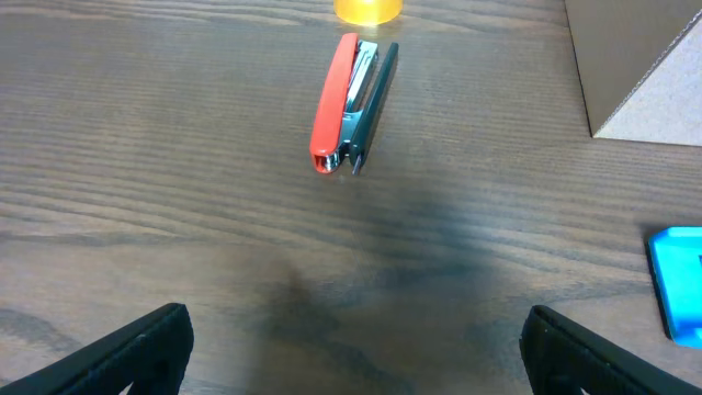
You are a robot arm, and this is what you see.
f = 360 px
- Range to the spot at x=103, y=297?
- Approx. 0.182 meters
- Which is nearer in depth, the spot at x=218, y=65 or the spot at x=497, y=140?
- The spot at x=497, y=140
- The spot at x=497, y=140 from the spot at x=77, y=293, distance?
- Approx. 0.248 meters
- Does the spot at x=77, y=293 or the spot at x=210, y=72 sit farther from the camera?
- The spot at x=210, y=72
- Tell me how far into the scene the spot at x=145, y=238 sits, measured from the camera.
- Approx. 0.196 meters
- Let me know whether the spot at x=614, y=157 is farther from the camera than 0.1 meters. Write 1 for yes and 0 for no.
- 1
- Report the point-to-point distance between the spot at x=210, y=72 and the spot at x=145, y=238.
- Approx. 0.127 meters
